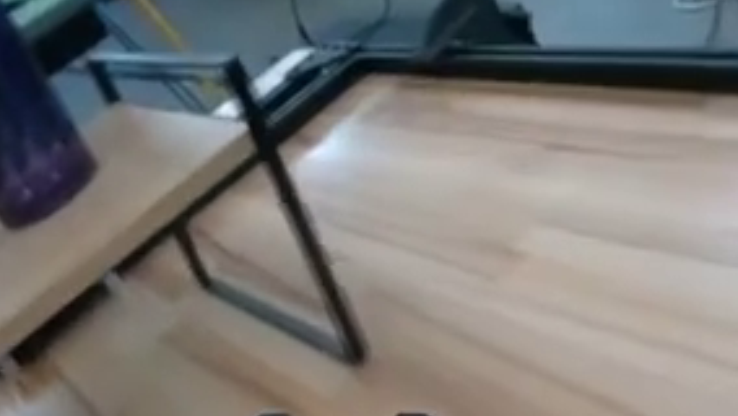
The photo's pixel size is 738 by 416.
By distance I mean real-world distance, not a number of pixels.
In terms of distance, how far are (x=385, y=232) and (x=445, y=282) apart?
0.092 meters

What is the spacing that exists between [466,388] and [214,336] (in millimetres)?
212

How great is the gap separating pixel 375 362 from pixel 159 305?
0.779 ft

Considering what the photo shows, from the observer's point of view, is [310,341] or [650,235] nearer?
[650,235]

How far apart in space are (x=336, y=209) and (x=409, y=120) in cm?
12.1

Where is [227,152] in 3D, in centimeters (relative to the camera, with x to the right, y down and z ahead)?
(-7.0, -2.7, 41.6)

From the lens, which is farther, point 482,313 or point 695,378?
point 482,313

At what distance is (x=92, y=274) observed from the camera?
38.3 centimetres

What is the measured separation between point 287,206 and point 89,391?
0.256 m

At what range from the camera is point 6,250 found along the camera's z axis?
0.436 m

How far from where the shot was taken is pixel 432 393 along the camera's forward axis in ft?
1.409

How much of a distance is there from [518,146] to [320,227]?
0.497ft

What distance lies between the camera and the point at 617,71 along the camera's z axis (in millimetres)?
605

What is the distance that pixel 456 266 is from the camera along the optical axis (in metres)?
0.516

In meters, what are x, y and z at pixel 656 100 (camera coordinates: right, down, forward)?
(0.183, -0.068, 0.579)

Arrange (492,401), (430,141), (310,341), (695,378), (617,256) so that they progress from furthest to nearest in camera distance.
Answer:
(430,141) > (310,341) > (617,256) > (492,401) > (695,378)

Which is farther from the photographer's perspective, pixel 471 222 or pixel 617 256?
pixel 471 222

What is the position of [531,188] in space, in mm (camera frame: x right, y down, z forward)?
(101, -11, 553)

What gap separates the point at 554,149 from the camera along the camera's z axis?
58.1 cm

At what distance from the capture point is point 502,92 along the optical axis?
27.04 inches

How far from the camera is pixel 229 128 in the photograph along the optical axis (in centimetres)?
43.2

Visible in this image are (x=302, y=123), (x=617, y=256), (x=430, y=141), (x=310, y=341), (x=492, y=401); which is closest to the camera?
(x=492, y=401)

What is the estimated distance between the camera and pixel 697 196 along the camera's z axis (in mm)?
475
